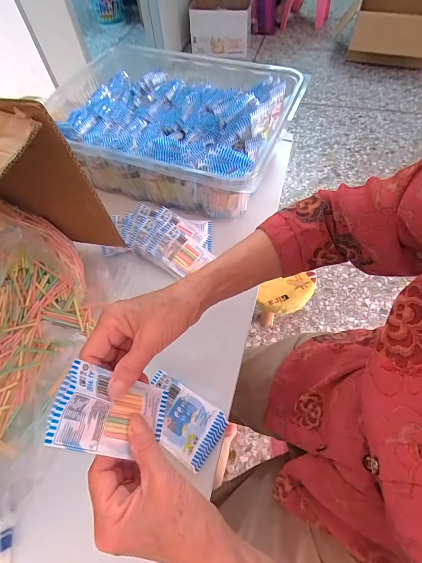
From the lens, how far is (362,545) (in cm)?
33.7

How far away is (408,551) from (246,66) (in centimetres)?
74.6

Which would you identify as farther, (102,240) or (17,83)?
(17,83)

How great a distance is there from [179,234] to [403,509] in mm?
425

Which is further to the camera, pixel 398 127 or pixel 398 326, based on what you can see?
pixel 398 127

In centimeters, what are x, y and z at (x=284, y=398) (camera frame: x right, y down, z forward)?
(12.5, 19.8, 50.0)

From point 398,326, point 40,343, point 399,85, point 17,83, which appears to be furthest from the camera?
point 399,85

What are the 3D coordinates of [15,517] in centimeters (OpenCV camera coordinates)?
(-22.1, 26.8, 33.5)

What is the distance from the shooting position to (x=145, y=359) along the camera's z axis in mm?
254

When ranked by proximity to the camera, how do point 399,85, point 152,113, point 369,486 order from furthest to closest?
point 399,85, point 152,113, point 369,486

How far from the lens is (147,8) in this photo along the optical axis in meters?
1.90

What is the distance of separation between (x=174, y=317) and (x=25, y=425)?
0.28 meters

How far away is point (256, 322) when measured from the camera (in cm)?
115.7

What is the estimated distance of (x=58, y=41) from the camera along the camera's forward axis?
1297 millimetres

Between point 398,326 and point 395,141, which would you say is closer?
point 398,326

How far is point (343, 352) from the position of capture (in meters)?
0.41

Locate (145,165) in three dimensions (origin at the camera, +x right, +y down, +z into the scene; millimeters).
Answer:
(-103, -180, 461)

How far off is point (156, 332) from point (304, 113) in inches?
90.48

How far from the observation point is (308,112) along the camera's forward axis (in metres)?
2.10

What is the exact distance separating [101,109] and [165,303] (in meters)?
0.54

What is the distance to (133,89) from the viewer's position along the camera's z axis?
0.64 meters

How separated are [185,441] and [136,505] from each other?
0.478ft

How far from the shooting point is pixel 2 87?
1.16m
